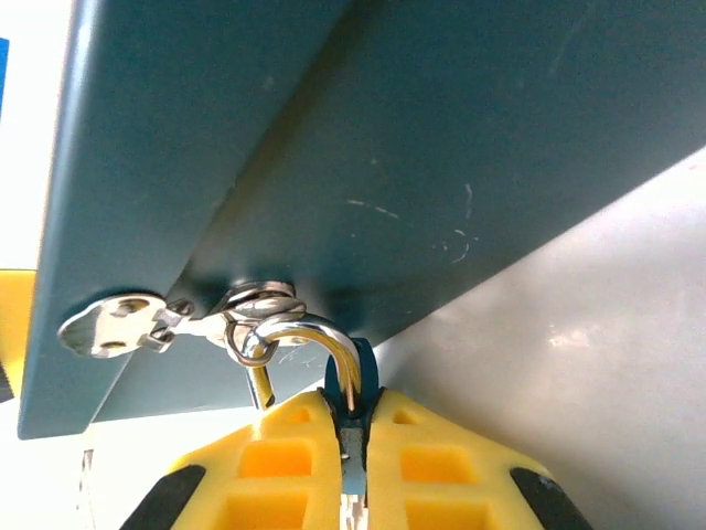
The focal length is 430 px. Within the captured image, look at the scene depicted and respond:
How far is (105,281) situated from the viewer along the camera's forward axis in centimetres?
6.6

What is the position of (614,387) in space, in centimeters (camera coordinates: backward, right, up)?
(-6.8, 4.2, -2.0)

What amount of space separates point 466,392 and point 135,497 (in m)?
0.328

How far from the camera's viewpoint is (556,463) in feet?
0.242

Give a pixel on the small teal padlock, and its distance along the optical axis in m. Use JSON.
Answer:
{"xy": [364, 377], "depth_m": 0.092}

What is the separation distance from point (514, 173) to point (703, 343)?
0.115 feet

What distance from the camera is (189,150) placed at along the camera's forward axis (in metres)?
0.049

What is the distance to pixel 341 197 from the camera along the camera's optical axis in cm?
6.1

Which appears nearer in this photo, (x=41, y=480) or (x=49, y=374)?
(x=49, y=374)

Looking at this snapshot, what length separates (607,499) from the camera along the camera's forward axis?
6.7cm

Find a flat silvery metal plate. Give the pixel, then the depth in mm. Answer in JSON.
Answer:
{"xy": [111, 327], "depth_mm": 73}

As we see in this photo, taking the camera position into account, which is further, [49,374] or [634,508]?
[49,374]

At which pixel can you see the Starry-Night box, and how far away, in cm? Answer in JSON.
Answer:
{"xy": [419, 145], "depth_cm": 5.5}

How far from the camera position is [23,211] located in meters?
0.503

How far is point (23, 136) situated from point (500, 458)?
615 mm

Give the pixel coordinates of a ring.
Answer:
(254, 361)

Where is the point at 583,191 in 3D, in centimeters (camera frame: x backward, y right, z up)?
(-6.9, 3.7, 1.1)

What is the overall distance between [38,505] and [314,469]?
26.61 inches

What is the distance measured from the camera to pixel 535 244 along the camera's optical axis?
8.0 centimetres

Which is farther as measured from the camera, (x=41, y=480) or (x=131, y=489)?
(x=41, y=480)

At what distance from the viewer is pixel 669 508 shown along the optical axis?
0.199 feet
